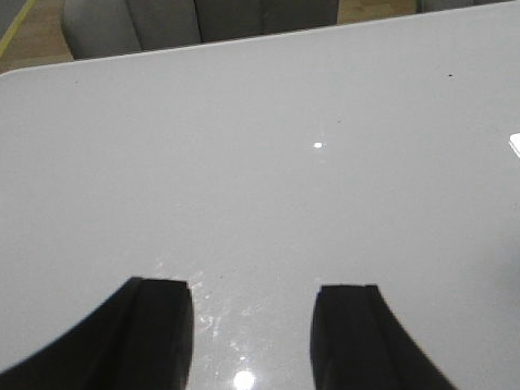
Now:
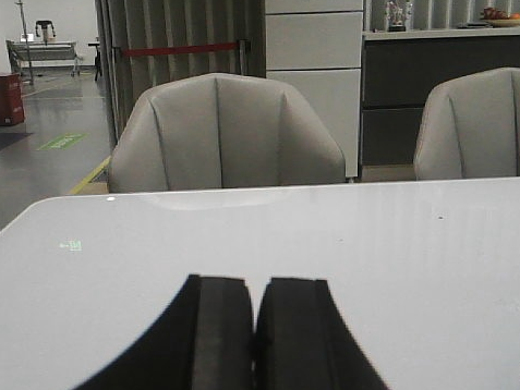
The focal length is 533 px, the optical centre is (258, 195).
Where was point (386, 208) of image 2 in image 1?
[388, 64]
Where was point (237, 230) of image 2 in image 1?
[222, 112]
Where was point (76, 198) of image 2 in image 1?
[34, 71]
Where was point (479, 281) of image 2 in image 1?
[493, 176]
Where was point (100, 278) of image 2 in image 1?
[81, 199]
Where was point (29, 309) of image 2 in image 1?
[12, 252]
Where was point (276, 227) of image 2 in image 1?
[266, 104]
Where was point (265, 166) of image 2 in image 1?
out of view
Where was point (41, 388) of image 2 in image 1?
hidden
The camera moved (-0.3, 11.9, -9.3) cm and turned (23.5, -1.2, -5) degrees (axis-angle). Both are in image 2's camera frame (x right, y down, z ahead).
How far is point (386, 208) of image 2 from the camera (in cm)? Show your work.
Same point in image 1: (388, 64)
Lens distortion: small
With the camera's turn undone = (388, 64) rotated by (-23.5, 1.2, 5) degrees = (400, 298)
Parallax in y = 298 − 208 = 90 px
Pixels from centre = 298 − 195 = 103 px
Depth = (focal length × move down − pixels from centre × move ahead) / parallax = (533 × 11.9 − 103 × (-9.3)) / 90 = (6342.7 − (-957.9)) / 90 = 7300.6 / 90 = 81.1 cm
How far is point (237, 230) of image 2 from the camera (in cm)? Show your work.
Same point in image 1: (222, 112)
Lens distortion: small
With the camera's turn undone = (222, 112) rotated by (-23.5, 1.2, 5) degrees = (230, 332)
Parallax in y = 332 − 230 = 102 px
Pixels from centre = 332 − 195 = 137 px
Depth = (focal length × move down − pixels from centre × move ahead) / parallax = (533 × 11.9 − 137 × (-9.3)) / 102 = (6342.7 − (-1274.1)) / 102 = 7616.8 / 102 = 74.7 cm
